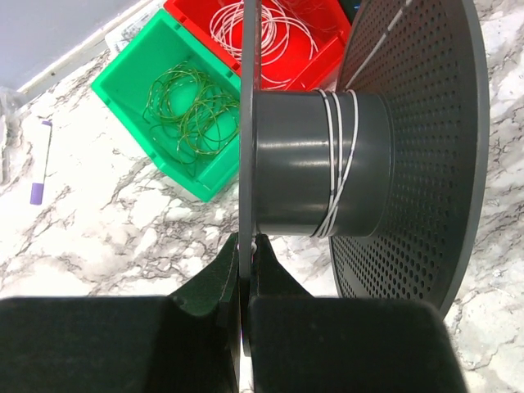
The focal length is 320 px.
Question: Is the green bin at [131, 78] less than 49 cm from the gripper's fingertips? Yes or no?
Answer: yes

Question: How far are the tips of the gripper jaws from the dark grey spool at [303, 164]?
Answer: 4.3 cm

Question: Tell me the sideways distance I'd have to cover to line up with the red bin at [327, 57].
Answer: 7.4 cm to the right

Question: Would the gripper still be short of the small purple-tipped stick at [38, 188] after advancing 12 cm in the direction it points? Yes or no?
Answer: yes

Question: Distance from the jaw tips to the red bin at [327, 57] along the approach axis?
Answer: 25.1 cm

Question: quick check: the small purple-tipped stick at [38, 188] left or right of the tool tip
Answer: left

